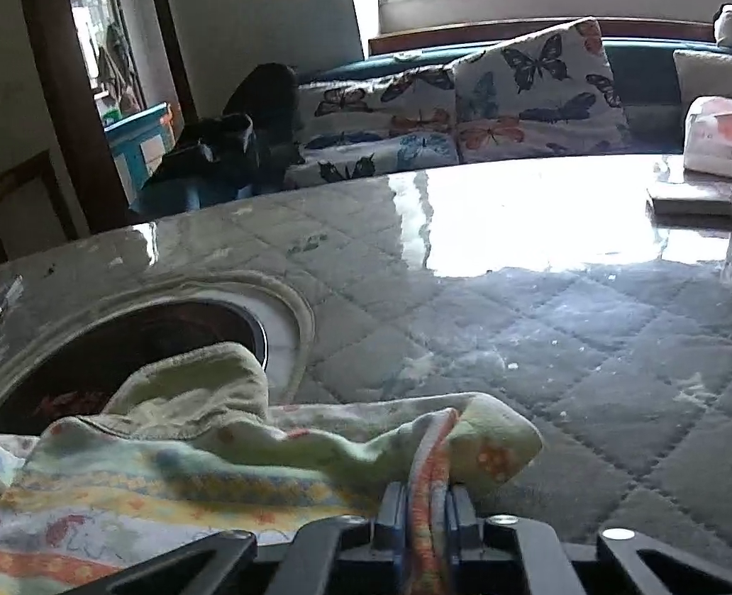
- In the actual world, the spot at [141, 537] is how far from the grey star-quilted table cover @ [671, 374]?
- approximately 225 millimetres
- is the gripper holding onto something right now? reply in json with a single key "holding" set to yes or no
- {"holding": "yes"}
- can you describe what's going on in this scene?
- a dark gripper is pinching a colorful patterned cloth over a shiny grey table with a quilted diamond pattern. there's a dark round area with a pale rim on the left of the table, and behind it are white cushions with butterflies on them. bright light is reflecting off the tabletop.
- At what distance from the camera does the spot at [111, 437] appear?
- approximately 220 millimetres
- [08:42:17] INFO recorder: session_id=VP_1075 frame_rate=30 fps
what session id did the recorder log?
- the recorder logged session id VP_1075.
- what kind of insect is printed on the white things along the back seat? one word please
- butterfly
